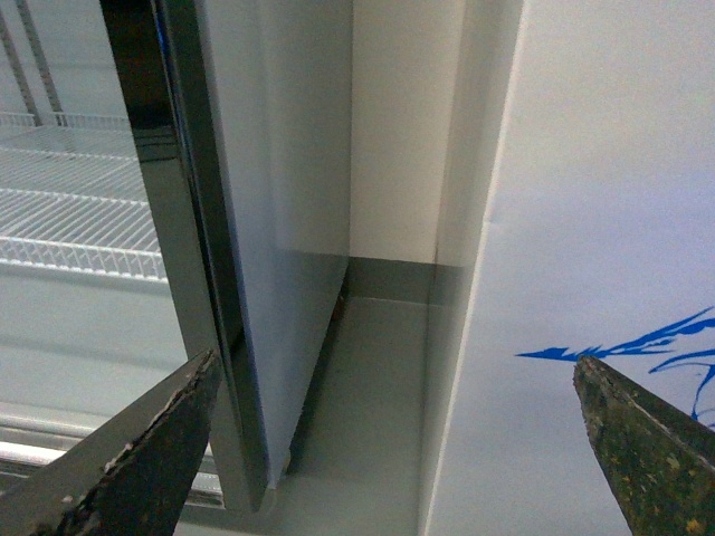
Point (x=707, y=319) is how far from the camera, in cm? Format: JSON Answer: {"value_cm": 25.6}
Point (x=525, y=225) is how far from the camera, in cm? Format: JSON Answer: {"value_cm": 23.9}
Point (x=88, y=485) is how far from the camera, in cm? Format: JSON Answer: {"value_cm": 6.1}
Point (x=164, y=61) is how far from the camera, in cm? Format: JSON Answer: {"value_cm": 23.3}
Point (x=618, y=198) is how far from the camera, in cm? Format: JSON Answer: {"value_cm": 22.4}
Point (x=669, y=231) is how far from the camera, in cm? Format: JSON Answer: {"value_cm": 23.0}
